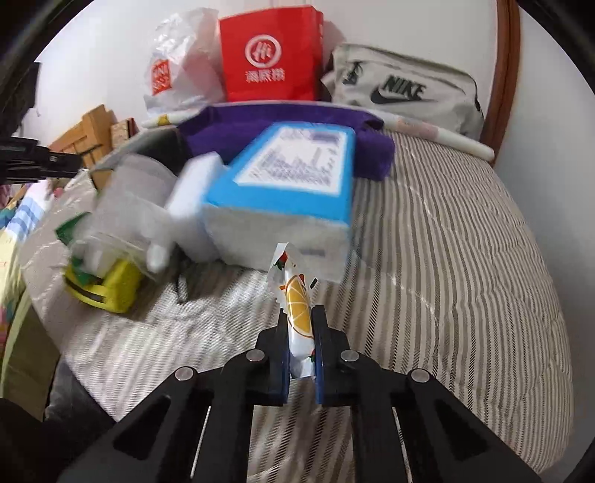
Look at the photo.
Give the depth of the spot at (451, 188) relative to the camera. (Unit: cm)
Around 25.2 centimetres

Between the spot at (350, 274) and the spot at (452, 84), which is further from where the shot was taken?
The spot at (452, 84)

distance the spot at (452, 84) and the spot at (222, 204)
(Unit: cm)
Around 52.1 centimetres

